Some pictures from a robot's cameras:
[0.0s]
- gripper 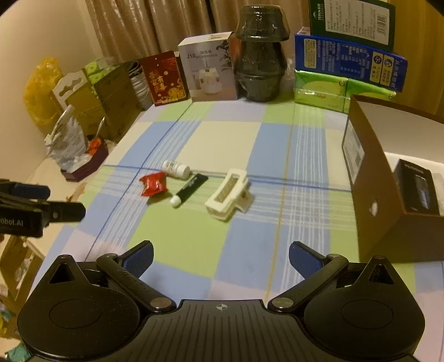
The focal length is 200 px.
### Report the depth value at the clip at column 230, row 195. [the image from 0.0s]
11.7 inches.

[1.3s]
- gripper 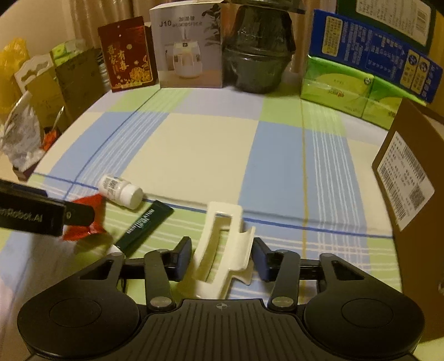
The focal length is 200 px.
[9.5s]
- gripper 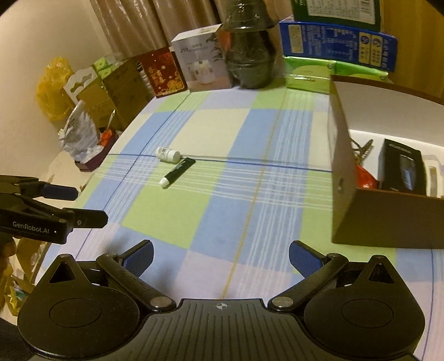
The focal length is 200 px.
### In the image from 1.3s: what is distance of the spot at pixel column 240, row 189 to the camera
8.6 inches.

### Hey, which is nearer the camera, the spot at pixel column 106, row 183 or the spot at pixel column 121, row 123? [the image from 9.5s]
The spot at pixel column 106, row 183.

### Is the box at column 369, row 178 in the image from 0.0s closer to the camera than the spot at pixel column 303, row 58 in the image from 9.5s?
Yes.

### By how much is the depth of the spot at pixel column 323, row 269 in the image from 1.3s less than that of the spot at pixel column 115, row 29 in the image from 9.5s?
46.3 inches.

